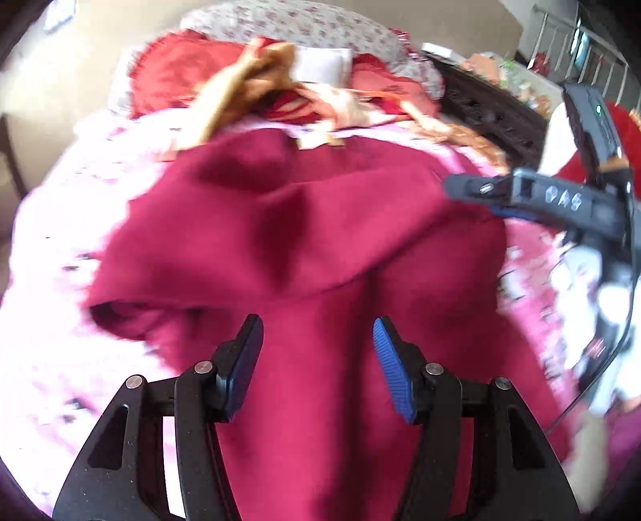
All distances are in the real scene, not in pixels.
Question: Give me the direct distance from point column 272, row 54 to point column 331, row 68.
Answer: around 0.512m

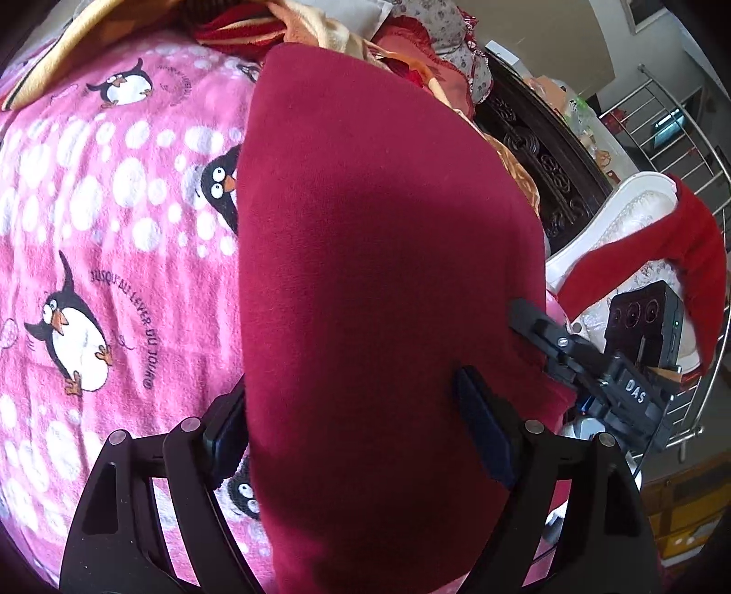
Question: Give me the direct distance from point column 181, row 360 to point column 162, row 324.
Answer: around 0.017m

